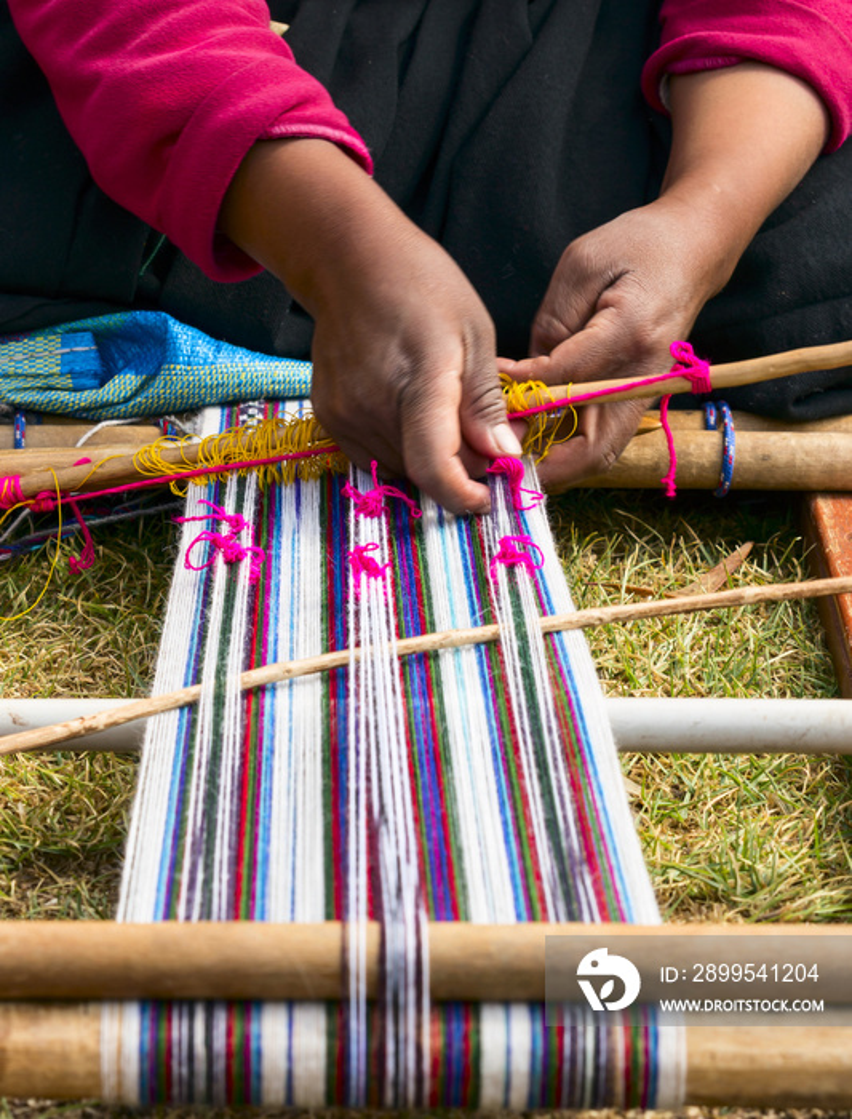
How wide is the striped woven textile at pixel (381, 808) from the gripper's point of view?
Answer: 21.4 cm
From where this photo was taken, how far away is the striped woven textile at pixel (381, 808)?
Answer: 59.2 cm
